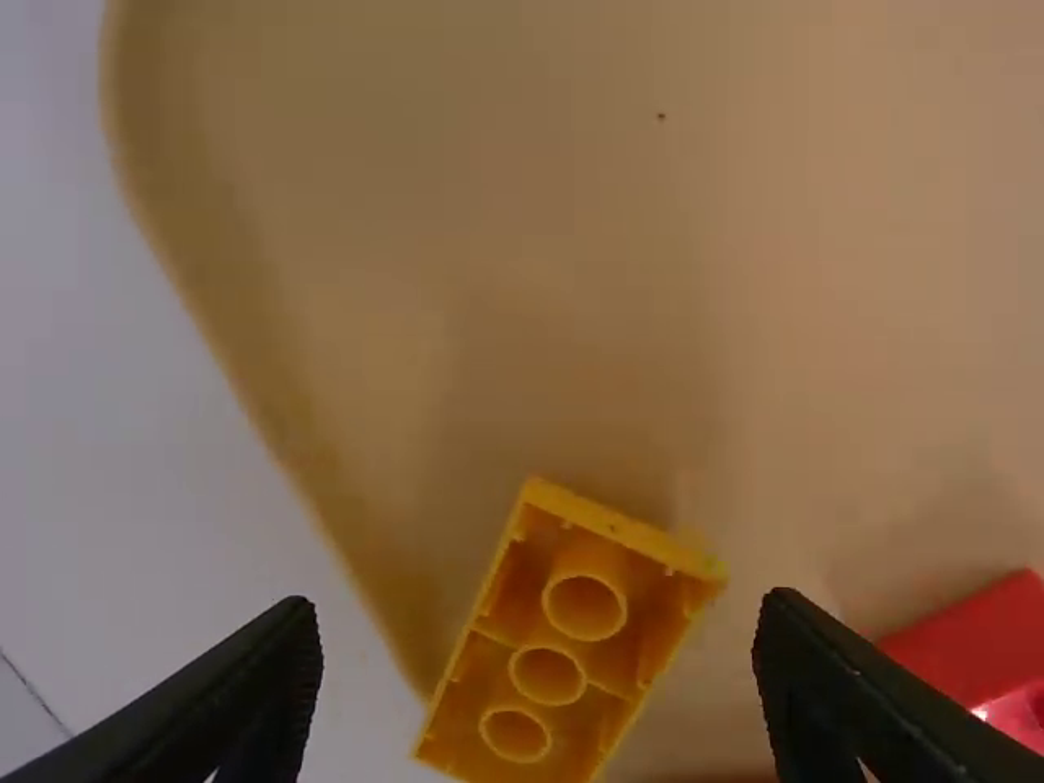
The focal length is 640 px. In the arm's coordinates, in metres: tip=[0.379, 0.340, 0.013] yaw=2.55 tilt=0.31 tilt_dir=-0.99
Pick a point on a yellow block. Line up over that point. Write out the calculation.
Yellow block: pixel (548, 645)
Where the gripper would land: (550, 603)
Offset right in the image ≈ 0.000 m
Offset up in the image ≈ -0.009 m
Image right, in the arm's axes = (cos(yaw), sin(yaw)) = (cos(2.55), sin(2.55)) = (-0.830, 0.558)
Image up, in the arm's axes = (-sin(yaw), cos(yaw)) = (-0.558, -0.830)
Move = offset right · image right + offset up · image up = 0.000 · (-0.830, 0.558) + (-0.009) · (-0.558, -0.830) = (0.005, 0.007) m
Goal = tip + move = (0.379, 0.340) + (0.005, 0.007) = (0.384, 0.347) m
Distance to move = √(0.005² + 0.007²) = 0.009 m
Lined up before moving (within 0.02 m)? 0.009 < 0.02, so yes
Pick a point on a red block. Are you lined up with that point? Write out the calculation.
Red block: pixel (986, 653)
Where the gripper would land: (550, 603)
Offset right in the image ≈ 0.067 m
Offset up in the image ≈ -0.009 m
Image right, in the arm's axes = (cos(yaw), sin(yaw)) = (cos(2.55), sin(2.55)) = (-0.830, 0.558)
Image up, in the arm's axes = (-sin(yaw), cos(yaw)) = (-0.558, -0.830)
Move = offset right · image right + offset up · image up = 0.067 · (-0.830, 0.558) + (-0.009) · (-0.558, -0.830) = (-0.051, 0.045) m
Goal = tip + move = (0.379, 0.340) + (-0.051, 0.045) = (0.328, 0.385) m
Distance to move = √((-0.051)² + 0.045²) = 0.068 m
Lined up (within 0.02 m)? 0.068 ≥ 0.02, so no
